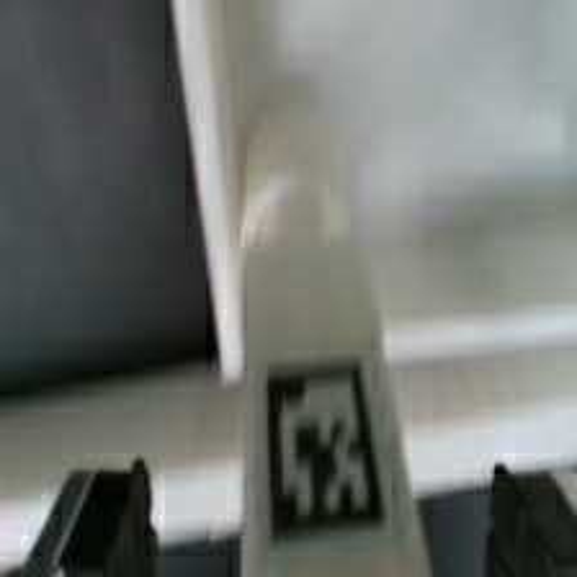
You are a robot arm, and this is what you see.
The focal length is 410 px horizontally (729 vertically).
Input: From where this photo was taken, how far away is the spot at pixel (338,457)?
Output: Roughly 7.4 cm.
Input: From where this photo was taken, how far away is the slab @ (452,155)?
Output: Roughly 14.1 cm.
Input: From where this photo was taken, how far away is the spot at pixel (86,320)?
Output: Roughly 16.9 cm.
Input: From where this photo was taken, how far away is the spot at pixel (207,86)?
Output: Roughly 10.0 cm.
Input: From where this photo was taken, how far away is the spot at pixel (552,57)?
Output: Roughly 12.9 cm.
